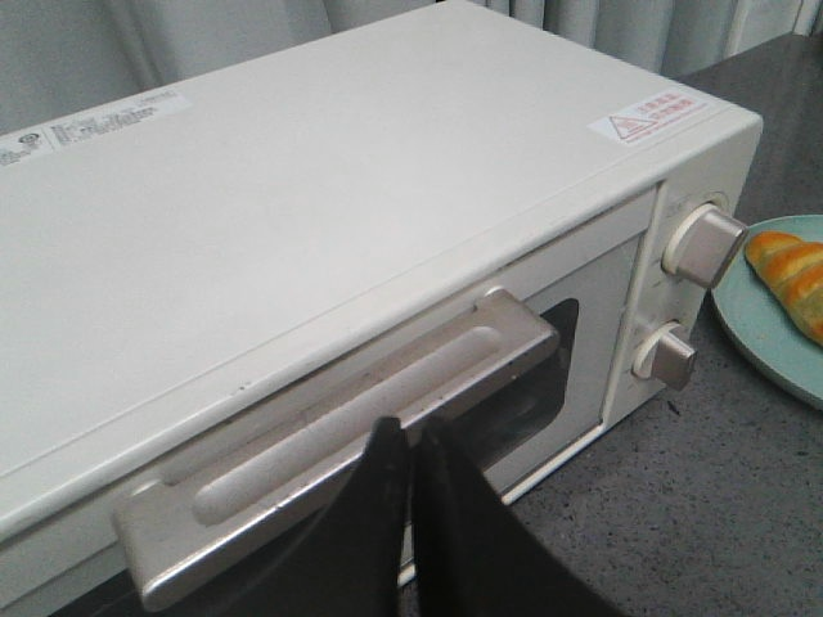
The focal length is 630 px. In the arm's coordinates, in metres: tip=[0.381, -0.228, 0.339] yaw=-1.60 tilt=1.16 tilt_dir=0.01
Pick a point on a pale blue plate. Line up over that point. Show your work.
Pale blue plate: at (755, 320)
Going straight down, the gripper lands at: (415, 526)
Gap right in the image: about 0.225 m
Gap up in the image: about 0.238 m
Image right, in the arm's axes = (cos(yaw), sin(yaw)) = (cos(-1.60), sin(-1.60)) = (-0.029, -1.000)
Image up, in the arm's axes = (-sin(yaw), cos(yaw)) = (1.000, -0.029)
Move = gap right * image right + gap up * image up = 0.225 * (-0.029, -1.000) + 0.238 * (1.000, -0.029) = (0.231, -0.232) m
Goal = tip + move = (0.381, -0.228) + (0.231, -0.232) = (0.612, -0.460) m
Distance to move = sqrt(0.231^2 + (-0.232)^2) = 0.327 m
Lined up to begin with (within 0.02 m)? 0.327 >= 0.02, so no
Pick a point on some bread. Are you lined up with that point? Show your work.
Bread: at (787, 262)
Going straight down, the gripper lands at: (415, 526)
Gap right in the image: about 0.251 m
Gap up in the image: about 0.269 m
Image right, in the arm's axes = (cos(yaw), sin(yaw)) = (cos(-1.60), sin(-1.60)) = (-0.029, -1.000)
Image up, in the arm's axes = (-sin(yaw), cos(yaw)) = (1.000, -0.029)
Move = gap right * image right + gap up * image up = 0.251 * (-0.029, -1.000) + 0.269 * (1.000, -0.029) = (0.262, -0.259) m
Goal = tip + move = (0.381, -0.228) + (0.262, -0.259) = (0.643, -0.487) m
Distance to move = sqrt(0.262^2 + (-0.259)^2) = 0.368 m
Lined up (within 0.02 m)? 0.368 >= 0.02, so no
